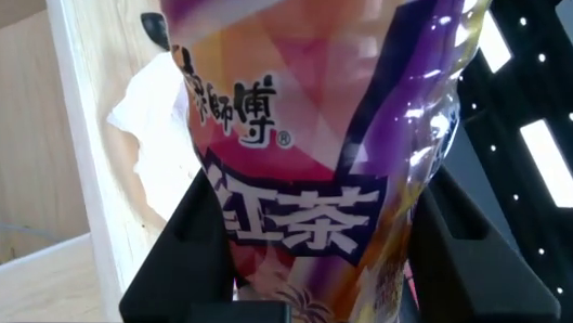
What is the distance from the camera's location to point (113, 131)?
0.362 m

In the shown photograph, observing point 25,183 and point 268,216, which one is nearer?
point 268,216

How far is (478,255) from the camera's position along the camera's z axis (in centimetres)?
7.4

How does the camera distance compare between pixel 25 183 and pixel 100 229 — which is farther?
pixel 25 183

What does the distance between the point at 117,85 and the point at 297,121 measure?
401 millimetres

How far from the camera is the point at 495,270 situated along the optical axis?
0.231 ft

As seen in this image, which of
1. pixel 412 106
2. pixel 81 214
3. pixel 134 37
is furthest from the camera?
pixel 81 214

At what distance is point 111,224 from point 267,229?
0.292 metres

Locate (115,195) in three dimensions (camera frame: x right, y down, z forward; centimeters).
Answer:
(-16.4, 3.3, 33.8)

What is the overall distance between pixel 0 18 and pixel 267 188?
4.021 ft

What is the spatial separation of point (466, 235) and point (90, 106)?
0.358m

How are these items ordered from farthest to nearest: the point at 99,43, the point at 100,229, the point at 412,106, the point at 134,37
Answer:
the point at 134,37
the point at 99,43
the point at 100,229
the point at 412,106

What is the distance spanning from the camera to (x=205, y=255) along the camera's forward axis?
7.6 cm

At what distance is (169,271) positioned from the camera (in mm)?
73

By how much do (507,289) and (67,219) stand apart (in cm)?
106.1

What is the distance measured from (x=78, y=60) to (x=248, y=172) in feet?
1.179

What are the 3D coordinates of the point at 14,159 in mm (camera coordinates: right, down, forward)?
(-780, -5, 1006)

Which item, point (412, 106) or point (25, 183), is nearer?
point (412, 106)

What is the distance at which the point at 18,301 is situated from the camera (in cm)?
31.6

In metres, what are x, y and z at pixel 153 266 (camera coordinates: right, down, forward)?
(-0.028, 0.022, 0.074)

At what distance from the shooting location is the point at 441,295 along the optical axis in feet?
0.253

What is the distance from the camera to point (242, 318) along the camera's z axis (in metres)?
0.059

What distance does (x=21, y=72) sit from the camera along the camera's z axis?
105.9 centimetres
